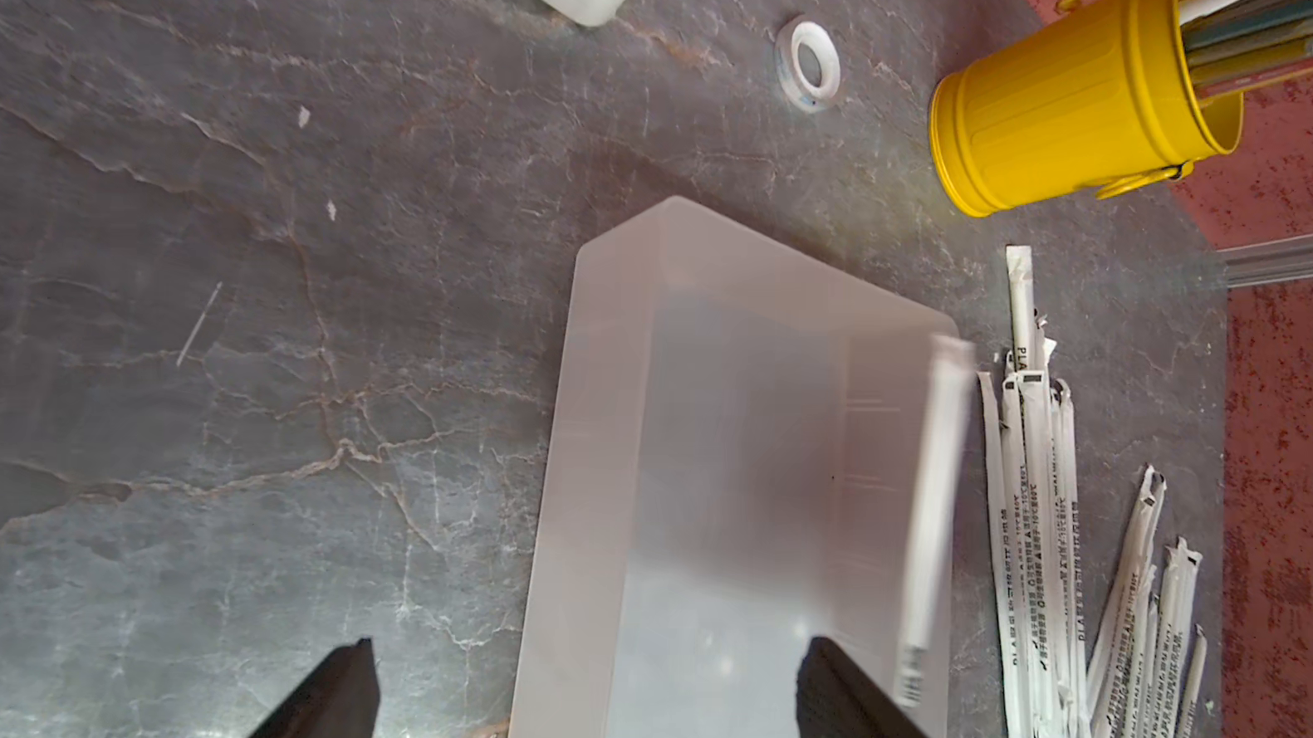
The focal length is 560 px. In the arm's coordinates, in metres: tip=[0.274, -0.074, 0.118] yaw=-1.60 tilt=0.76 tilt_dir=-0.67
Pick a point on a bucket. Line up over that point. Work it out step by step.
Bucket: pixel (1042, 109)
Where the gripper would land: (422, 544)
Offset right in the image ≈ 0.321 m
Offset up in the image ≈ 0.200 m
Image right, in the arm's axes = (cos(yaw), sin(yaw)) = (cos(-1.60), sin(-1.60)) = (-0.029, -1.000)
Image up, in the arm's axes = (-sin(yaw), cos(yaw)) = (1.000, -0.029)
Move = offset right × image right + offset up × image up = 0.321 × (-0.029, -1.000) + 0.200 × (1.000, -0.029) = (0.191, -0.327) m
New position = tip + move = (0.274, -0.074) + (0.191, -0.327) = (0.465, -0.401) m
Length of the move = √(0.191² + (-0.327)²) = 0.379 m
Already lined up (within 0.02 m)? 0.379 ≥ 0.02, so no
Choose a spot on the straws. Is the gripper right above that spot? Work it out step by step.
Straws: pixel (1035, 546)
Where the gripper would land: (422, 544)
Offset right in the image ≈ 0.414 m
Offset up in the image ≈ -0.043 m
Image right, in the arm's axes = (cos(yaw), sin(yaw)) = (cos(-1.60), sin(-1.60)) = (-0.029, -1.000)
Image up, in the arm's axes = (-sin(yaw), cos(yaw)) = (1.000, -0.029)
Move = offset right × image right + offset up × image up = 0.414 × (-0.029, -1.000) + (-0.043) × (1.000, -0.029) = (-0.055, -0.413) m
New position = tip + move = (0.274, -0.074) + (-0.055, -0.413) = (0.219, -0.487) m
Length of the move = √((-0.055)² + (-0.413)²) = 0.417 m
Lined up (within 0.02 m)? 0.417 ≥ 0.02, so no
